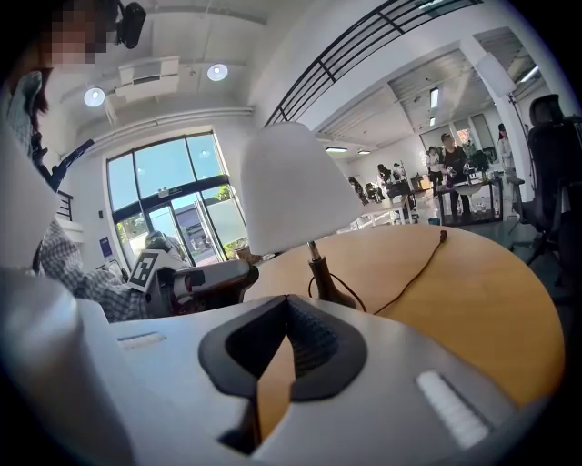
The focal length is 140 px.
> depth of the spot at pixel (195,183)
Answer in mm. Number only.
3170
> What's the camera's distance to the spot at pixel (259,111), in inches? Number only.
131
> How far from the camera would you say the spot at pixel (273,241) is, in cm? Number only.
17
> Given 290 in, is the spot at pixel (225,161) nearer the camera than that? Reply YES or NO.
YES.
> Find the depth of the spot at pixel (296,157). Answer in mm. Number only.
164
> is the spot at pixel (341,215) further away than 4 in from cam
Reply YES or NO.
YES.
